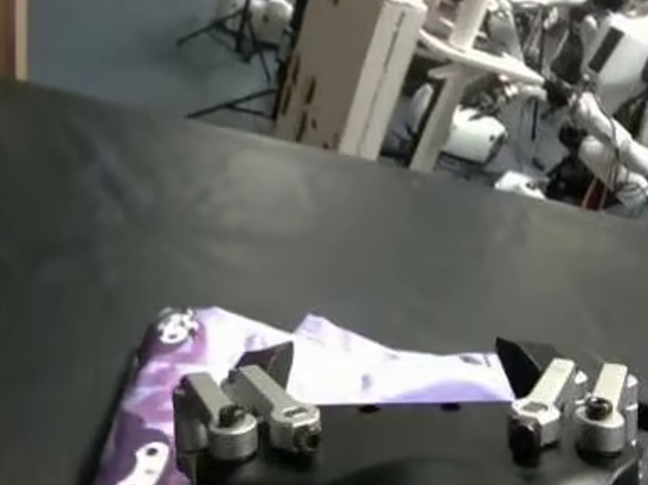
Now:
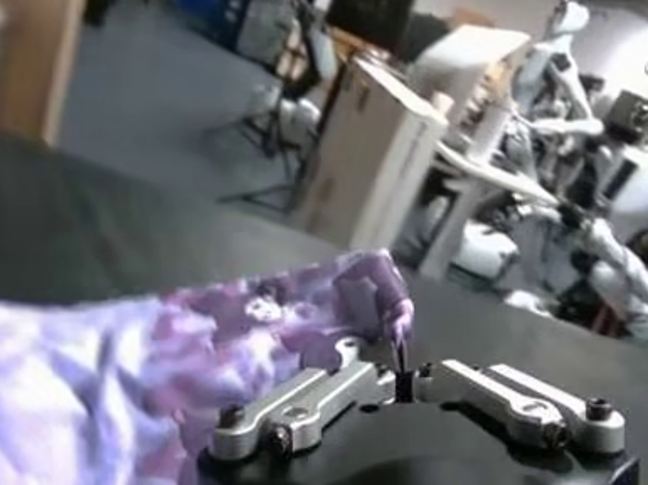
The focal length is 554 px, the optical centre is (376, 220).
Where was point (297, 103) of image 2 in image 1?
[267, 0]
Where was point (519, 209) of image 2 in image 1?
[506, 91]
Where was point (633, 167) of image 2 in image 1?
[619, 35]
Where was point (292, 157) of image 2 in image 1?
[269, 58]
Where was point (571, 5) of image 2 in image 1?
out of view
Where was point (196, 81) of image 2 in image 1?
out of view
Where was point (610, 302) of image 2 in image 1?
[598, 174]
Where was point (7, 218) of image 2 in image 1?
[13, 164]
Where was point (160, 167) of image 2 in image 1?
[136, 84]
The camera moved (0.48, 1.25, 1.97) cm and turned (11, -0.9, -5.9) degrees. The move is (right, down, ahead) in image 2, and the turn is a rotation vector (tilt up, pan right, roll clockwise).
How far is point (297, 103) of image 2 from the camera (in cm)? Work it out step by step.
In image 1: (267, 0)
Lens distortion: small
Without the rotation = (267, 0) rotated by (-11, 0.9, 5.9) degrees = (298, 107)
Shift in y = 107 - 103 = 4 px, too small to triangulate
Depth by eye ≈ 386.2 cm
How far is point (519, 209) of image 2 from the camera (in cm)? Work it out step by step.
In image 1: (506, 91)
Lens distortion: small
Without the rotation = (506, 91) rotated by (-11, 0.9, 5.9) degrees = (519, 213)
Shift in y = 213 - 209 = 4 px, too small to triangulate
Depth by eye ≈ 233.1 cm
